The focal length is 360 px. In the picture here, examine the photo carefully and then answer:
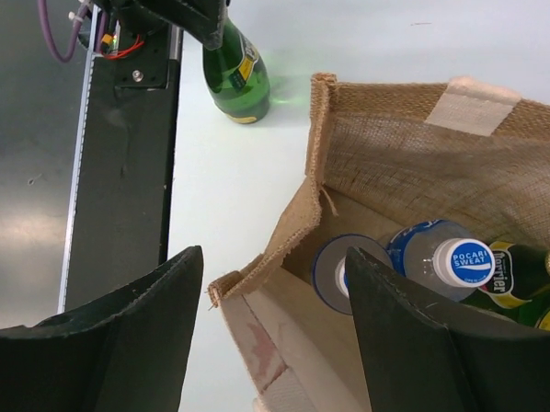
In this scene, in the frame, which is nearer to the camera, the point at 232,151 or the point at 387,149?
the point at 387,149

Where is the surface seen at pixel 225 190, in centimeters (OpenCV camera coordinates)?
(-6.1, -1.9, 45.1)

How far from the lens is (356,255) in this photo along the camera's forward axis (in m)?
0.13

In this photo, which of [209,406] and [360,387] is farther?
[209,406]

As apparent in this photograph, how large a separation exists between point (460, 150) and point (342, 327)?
216 mm

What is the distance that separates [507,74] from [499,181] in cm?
24.8

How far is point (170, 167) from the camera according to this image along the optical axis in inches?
18.31

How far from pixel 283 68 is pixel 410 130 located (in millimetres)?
289

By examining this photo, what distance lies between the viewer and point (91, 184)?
0.47m

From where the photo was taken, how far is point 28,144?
486 mm

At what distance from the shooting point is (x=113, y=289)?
0.44m

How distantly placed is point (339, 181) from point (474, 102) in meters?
0.22

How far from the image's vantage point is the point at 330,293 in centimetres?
24.6

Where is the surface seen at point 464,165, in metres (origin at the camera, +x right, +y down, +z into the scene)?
(0.138, -0.030, 0.259)

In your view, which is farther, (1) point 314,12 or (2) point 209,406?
(1) point 314,12

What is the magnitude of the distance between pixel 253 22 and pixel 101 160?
272mm

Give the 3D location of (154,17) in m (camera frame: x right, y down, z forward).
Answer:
(-0.155, -0.242, 0.463)

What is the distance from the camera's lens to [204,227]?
1.466ft

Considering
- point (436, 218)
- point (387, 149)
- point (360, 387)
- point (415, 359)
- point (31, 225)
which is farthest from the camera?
point (31, 225)

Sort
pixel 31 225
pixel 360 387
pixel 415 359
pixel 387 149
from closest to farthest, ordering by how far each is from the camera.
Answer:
1. pixel 415 359
2. pixel 387 149
3. pixel 360 387
4. pixel 31 225

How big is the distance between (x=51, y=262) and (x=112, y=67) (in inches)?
10.68

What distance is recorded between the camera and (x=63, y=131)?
48.4 centimetres

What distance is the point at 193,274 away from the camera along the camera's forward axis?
13.4cm
